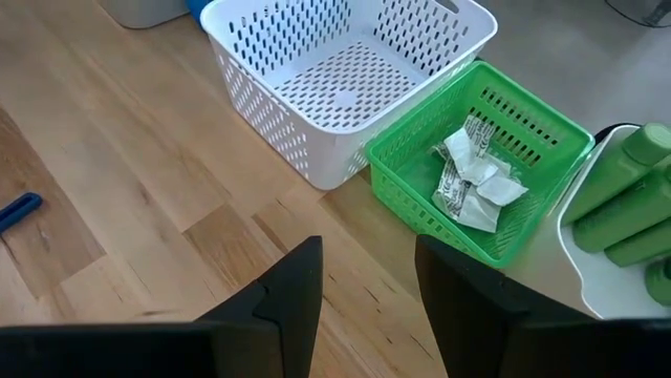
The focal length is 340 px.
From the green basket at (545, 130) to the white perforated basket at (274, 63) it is 0.244 metres.
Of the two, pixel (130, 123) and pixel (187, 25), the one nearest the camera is pixel (130, 123).
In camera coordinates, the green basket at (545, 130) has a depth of 0.280 metres.
